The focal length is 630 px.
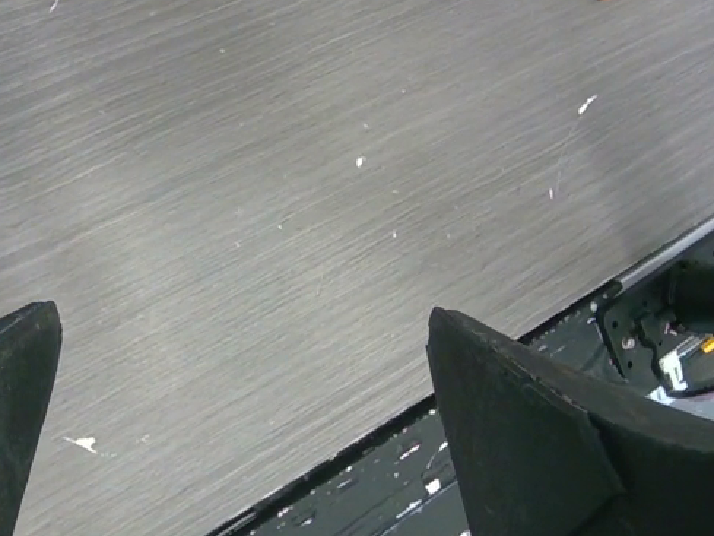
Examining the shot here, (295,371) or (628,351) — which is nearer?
(295,371)

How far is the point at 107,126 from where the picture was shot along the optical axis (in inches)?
15.48

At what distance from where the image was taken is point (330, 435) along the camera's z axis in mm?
478

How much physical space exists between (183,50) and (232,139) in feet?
0.230

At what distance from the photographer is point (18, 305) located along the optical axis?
37.1 centimetres

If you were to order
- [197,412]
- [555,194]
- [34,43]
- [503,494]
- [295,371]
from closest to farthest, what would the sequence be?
[503,494] < [34,43] < [197,412] < [295,371] < [555,194]

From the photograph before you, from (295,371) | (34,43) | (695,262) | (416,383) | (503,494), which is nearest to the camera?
(503,494)

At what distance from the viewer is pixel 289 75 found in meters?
0.454

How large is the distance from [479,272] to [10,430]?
457 mm

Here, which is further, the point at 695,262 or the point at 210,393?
the point at 695,262

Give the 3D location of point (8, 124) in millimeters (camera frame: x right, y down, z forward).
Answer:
(-219, -90, 364)

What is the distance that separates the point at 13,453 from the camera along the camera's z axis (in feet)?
0.372

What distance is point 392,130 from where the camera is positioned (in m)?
0.496

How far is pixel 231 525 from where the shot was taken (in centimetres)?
44.8

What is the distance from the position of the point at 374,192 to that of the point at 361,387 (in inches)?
5.86

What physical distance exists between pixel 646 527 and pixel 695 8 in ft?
2.301

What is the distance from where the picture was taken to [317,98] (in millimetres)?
465

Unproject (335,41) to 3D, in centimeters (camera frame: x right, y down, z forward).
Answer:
(-1.7, -17.0, 47.0)

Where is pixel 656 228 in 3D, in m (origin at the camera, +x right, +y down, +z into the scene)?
(0.271, -0.038, 0.631)

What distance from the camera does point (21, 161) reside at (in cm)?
36.9

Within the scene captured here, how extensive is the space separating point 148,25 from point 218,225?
5.70 inches

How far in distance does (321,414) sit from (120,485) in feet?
0.496

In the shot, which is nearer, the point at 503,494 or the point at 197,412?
the point at 503,494
